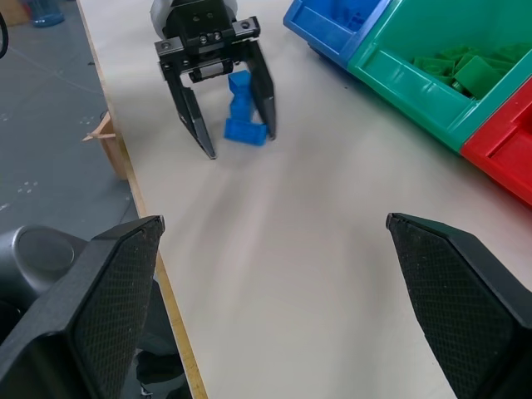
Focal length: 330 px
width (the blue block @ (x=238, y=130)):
1.5 centimetres.
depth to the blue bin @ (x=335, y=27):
28.4 centimetres.
